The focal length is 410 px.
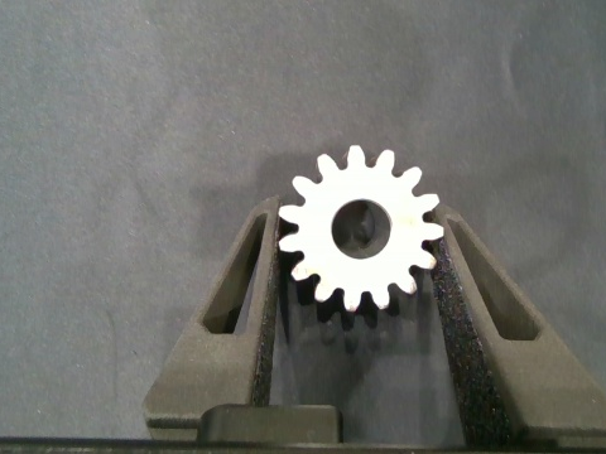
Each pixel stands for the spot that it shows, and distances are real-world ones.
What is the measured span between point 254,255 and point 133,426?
0.075 meters

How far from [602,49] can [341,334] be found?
12.4cm

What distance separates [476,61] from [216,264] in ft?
0.338

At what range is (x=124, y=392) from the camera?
131mm

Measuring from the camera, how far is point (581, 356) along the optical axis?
0.133 meters

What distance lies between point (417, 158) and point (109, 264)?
101mm

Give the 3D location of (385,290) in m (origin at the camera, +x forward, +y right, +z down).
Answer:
(0.108, 0.022, 0.017)

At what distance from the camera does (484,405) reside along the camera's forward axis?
0.074 m

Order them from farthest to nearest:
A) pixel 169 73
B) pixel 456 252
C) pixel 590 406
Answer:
pixel 169 73
pixel 456 252
pixel 590 406

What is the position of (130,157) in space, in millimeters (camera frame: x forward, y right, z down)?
(126, -52, -21)

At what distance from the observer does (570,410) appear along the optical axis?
2.50 inches

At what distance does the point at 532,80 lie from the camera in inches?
4.97

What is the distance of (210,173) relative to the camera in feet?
0.415

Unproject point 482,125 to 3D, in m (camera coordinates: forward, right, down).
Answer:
(0.127, 0.057, -0.032)

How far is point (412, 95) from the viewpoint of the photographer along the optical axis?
0.126 metres

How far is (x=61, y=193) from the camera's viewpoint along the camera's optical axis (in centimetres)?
12.6

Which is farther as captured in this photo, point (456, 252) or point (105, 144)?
point (105, 144)

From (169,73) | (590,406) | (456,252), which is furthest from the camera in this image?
(169,73)

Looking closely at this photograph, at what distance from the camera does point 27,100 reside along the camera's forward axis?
0.124 metres

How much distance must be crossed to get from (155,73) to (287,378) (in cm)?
10.3

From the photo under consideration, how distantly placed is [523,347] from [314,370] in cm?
7.3

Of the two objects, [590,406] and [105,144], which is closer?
[590,406]
